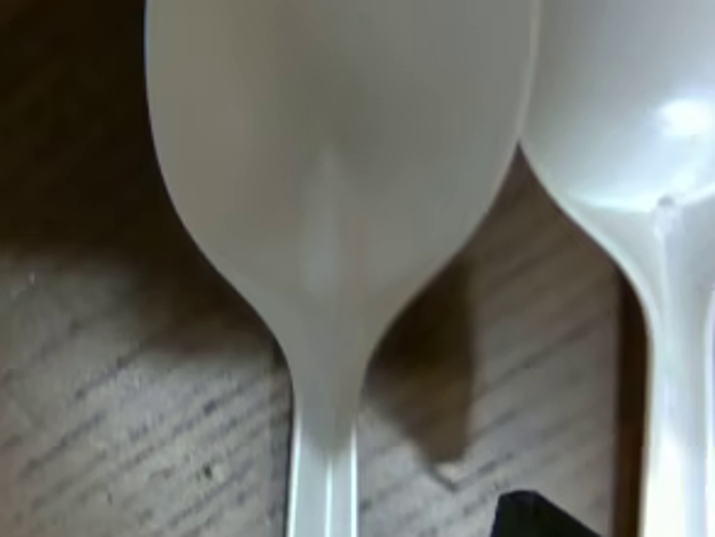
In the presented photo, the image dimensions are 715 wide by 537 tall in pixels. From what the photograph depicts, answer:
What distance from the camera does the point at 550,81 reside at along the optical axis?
0.300 ft

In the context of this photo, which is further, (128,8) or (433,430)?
(433,430)

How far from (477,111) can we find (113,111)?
1.58 inches

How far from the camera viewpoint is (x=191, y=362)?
9.7cm

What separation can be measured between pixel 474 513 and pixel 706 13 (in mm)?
67

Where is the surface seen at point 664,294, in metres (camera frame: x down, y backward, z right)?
(0.003, -0.104, 0.036)

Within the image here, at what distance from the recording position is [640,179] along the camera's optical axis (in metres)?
0.097

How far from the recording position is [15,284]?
0.293ft

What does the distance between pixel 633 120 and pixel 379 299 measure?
0.034 meters

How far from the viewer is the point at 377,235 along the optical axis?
0.310ft

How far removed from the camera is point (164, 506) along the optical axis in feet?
0.341

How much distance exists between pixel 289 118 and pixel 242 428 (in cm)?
4.1

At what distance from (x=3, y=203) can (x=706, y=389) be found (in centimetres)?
9.0

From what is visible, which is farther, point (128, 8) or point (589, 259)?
point (589, 259)

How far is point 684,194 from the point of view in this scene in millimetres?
99

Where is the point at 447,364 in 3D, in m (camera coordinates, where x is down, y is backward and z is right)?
(0.012, -0.103, 0.011)

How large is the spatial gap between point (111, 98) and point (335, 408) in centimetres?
4.8

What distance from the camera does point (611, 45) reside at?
0.298 feet

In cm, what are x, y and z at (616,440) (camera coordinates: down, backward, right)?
(2.2, -11.1, 3.3)

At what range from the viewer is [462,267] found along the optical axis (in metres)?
0.098
